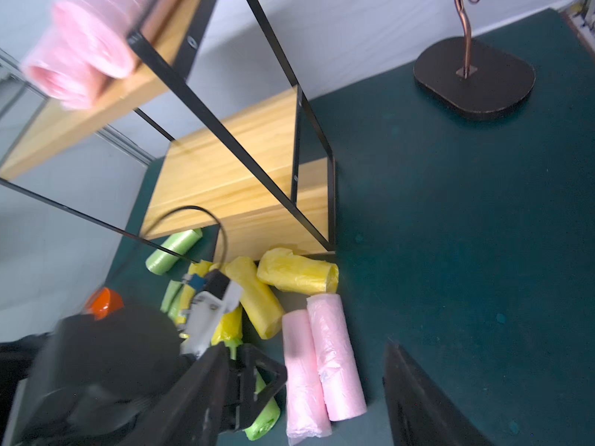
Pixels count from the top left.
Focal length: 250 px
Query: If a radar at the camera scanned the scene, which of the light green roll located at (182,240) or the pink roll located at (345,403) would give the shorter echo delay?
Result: the pink roll
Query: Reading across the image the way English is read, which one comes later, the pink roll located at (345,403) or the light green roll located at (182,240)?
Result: the pink roll
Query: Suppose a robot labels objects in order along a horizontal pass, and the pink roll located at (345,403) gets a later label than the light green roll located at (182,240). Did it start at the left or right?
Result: left
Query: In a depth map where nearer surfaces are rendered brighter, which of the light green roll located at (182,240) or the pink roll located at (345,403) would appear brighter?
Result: the pink roll
